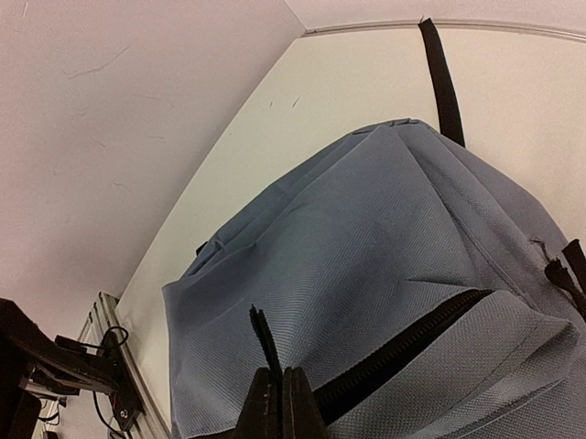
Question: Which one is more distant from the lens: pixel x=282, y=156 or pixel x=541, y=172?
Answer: pixel x=282, y=156

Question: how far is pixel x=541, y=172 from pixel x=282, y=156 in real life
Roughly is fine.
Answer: 13 inches

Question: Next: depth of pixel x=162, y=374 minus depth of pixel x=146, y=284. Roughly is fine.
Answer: -5 inches

